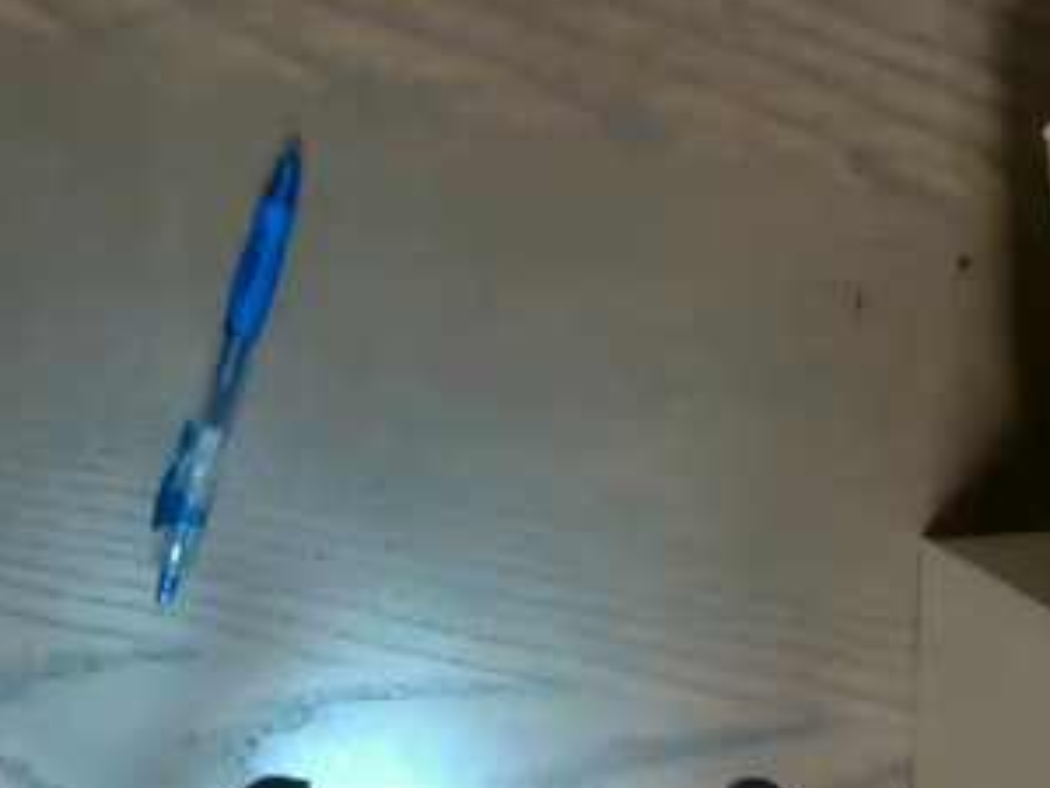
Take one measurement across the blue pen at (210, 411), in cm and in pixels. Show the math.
Actual size ~ 14.6 cm
Edge pixels: (158, 590), (292, 137)
Size in the image = sqrt((292 - 158)**2 + (590 - 137)**2) = 472 px
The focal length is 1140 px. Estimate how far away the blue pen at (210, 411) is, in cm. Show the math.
Depth = focal length * actual size / size in the image = 1140 * 14.6 / 472 = 35.3 cm
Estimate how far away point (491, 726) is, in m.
0.384
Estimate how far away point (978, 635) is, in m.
0.358
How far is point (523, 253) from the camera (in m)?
0.356
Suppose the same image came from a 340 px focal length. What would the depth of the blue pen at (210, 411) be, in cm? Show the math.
Depth = focal length * actual size / size in the image = 340 * 14.6 / 472 = 10.5 cm
